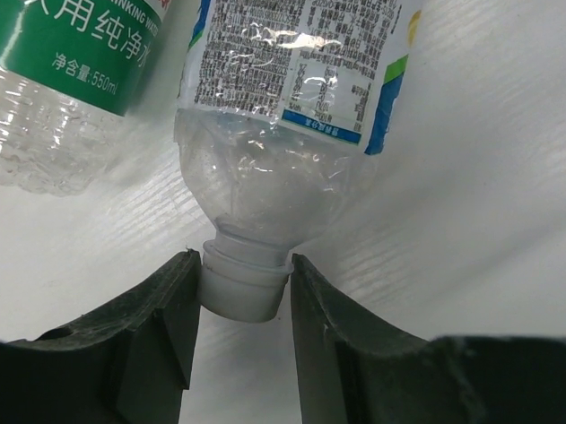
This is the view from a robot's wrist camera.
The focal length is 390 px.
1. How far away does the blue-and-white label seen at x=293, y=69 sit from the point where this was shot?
99 mm
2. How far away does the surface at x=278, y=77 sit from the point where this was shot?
99 mm
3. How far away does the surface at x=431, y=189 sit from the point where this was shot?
165 mm
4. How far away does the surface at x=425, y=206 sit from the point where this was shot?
166 mm
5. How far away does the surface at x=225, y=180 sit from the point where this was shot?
111 mm
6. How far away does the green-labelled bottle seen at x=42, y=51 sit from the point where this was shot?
107 mm
